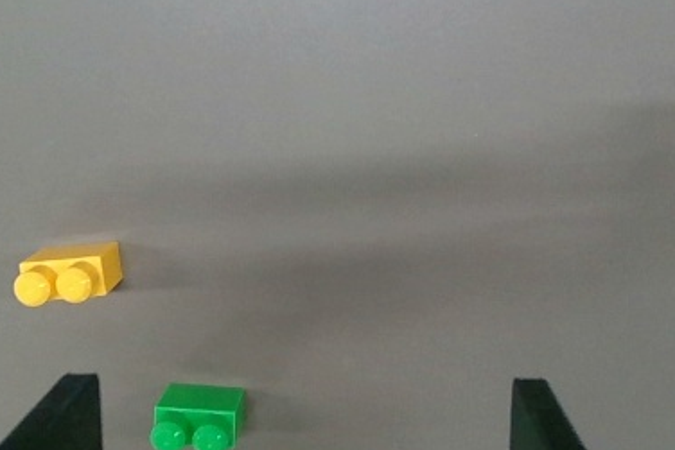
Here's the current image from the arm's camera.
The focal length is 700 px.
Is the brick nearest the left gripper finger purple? No, the brick nearest the left finger is green.
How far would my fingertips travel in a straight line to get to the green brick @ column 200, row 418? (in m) Distance from the fingertips to the green brick @ column 200, row 418: 0.408 meters.
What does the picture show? A yellow toy brick and a green toy brick lie on a plain grey surface, with two dark gripper fingers at the bottom edge.
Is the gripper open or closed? It is open.
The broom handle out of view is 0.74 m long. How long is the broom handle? The broom handle is 0.74 m long.
